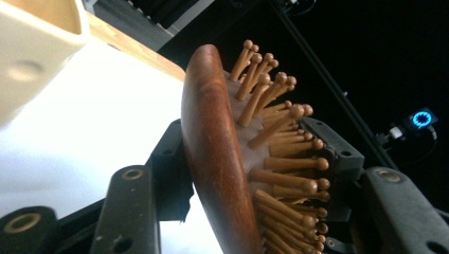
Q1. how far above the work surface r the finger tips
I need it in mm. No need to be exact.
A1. The drop is 164 mm.

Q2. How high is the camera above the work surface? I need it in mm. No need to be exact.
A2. It's 197 mm up.

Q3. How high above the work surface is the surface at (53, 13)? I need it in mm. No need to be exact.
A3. It's 90 mm up.

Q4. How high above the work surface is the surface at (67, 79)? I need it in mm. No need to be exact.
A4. Its height is 0 mm.

